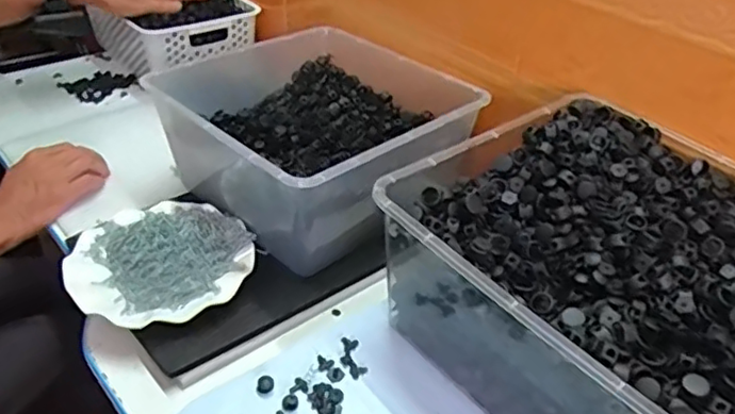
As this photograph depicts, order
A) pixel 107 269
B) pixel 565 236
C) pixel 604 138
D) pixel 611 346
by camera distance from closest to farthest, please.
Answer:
pixel 611 346 < pixel 565 236 < pixel 604 138 < pixel 107 269

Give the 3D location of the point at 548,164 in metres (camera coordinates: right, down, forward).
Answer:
(0.158, -0.037, 0.578)

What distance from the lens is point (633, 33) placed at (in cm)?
61.6

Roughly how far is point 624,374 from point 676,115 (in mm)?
311

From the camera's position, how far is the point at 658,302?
1.564ft

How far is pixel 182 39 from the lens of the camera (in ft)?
3.299

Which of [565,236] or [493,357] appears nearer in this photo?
[493,357]

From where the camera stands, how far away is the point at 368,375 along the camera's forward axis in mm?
538

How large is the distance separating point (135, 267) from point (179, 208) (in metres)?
0.096

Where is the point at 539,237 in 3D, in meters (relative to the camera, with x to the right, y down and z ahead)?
(0.140, 0.025, 0.534)

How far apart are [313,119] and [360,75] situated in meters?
0.095

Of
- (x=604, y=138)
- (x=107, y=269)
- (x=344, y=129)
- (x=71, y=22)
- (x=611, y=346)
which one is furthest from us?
(x=71, y=22)

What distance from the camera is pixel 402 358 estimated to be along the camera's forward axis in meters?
0.553

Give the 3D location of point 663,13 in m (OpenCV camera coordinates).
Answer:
(0.259, -0.170, 0.578)

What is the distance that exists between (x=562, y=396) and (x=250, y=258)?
379 mm

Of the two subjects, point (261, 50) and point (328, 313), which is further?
point (261, 50)

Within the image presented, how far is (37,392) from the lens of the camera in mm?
778

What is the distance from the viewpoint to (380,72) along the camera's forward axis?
89.0cm

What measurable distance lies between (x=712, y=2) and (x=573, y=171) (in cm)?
17.5

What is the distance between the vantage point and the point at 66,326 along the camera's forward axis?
0.810 m

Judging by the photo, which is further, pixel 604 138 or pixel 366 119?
pixel 366 119

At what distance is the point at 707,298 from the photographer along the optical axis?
1.587 feet

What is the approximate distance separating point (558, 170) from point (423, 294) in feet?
0.523
